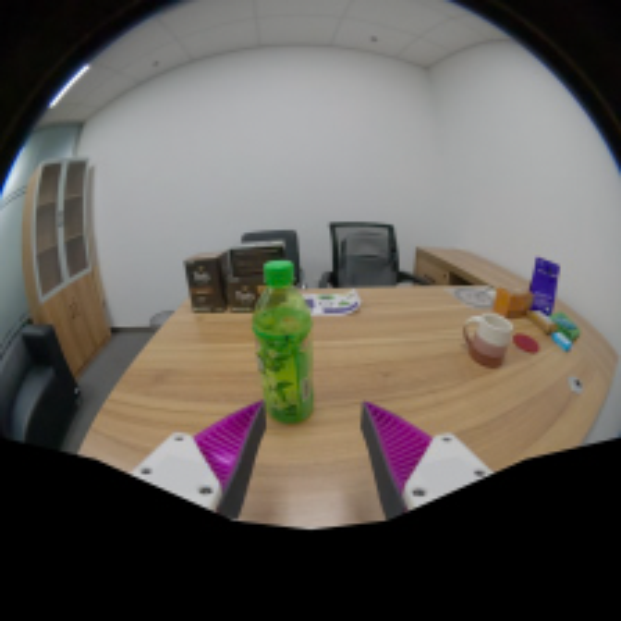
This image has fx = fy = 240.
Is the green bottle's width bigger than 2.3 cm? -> Yep
